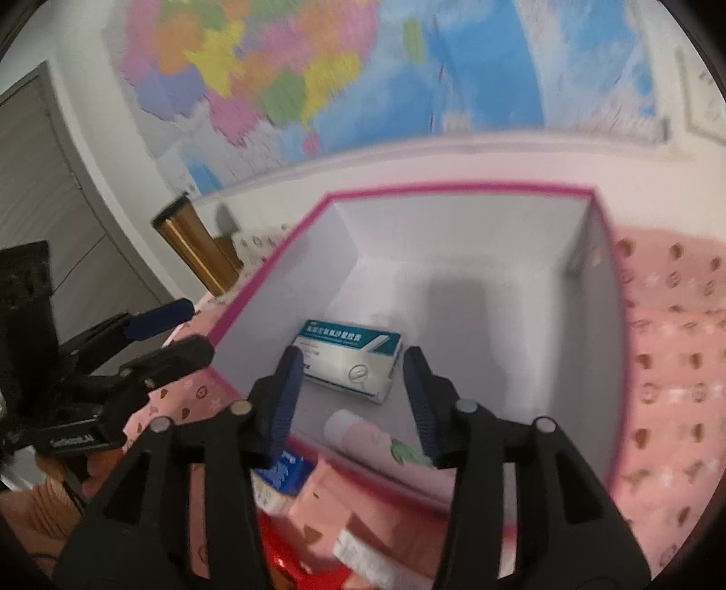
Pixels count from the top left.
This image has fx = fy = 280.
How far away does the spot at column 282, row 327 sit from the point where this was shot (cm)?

That's 28.9 centimeters.

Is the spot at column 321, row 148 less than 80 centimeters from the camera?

Yes.

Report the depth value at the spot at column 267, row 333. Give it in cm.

Depth: 27.3 centimeters.

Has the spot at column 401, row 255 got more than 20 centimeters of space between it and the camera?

Yes.

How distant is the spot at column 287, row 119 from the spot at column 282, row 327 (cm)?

26.3 centimeters

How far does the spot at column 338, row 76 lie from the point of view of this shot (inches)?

Approximately 9.5 inches.

